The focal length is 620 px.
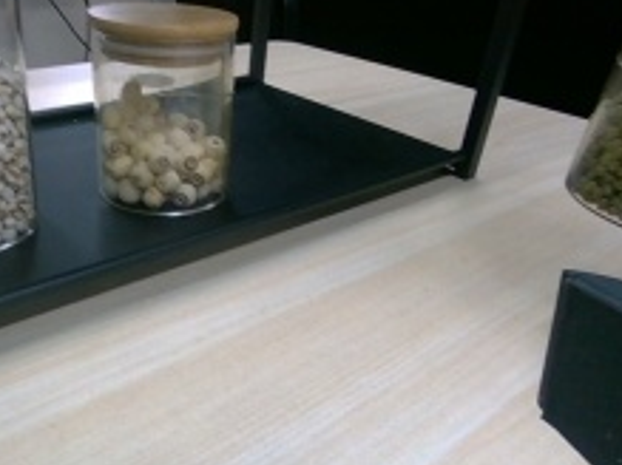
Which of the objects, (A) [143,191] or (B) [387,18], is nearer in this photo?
(A) [143,191]

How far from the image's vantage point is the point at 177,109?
27.6 cm

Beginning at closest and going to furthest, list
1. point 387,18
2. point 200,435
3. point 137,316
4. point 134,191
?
point 200,435 → point 137,316 → point 134,191 → point 387,18

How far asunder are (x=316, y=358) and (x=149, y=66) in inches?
5.72

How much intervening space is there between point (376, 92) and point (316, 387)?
45.3cm

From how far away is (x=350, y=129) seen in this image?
17.95 inches

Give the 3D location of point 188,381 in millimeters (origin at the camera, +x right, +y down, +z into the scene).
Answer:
(-40, 49, 197)

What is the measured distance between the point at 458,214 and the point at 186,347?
0.624ft

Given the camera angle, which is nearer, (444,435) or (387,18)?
(444,435)

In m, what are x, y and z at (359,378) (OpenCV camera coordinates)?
(0.015, 0.049, 0.211)

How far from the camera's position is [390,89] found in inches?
24.70

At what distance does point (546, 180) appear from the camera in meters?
0.41

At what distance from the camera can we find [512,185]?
0.40m

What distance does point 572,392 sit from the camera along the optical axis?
0.10 metres

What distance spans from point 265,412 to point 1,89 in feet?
0.50

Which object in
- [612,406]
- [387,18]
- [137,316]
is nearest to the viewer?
[612,406]

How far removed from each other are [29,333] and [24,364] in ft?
0.06

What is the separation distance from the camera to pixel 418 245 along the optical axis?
31.1 centimetres

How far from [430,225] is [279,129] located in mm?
151

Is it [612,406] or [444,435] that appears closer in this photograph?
[612,406]

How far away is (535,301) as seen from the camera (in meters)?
0.28

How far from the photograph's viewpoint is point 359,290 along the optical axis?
0.868 feet

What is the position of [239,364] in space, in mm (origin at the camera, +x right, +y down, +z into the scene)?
(-25, 45, 209)
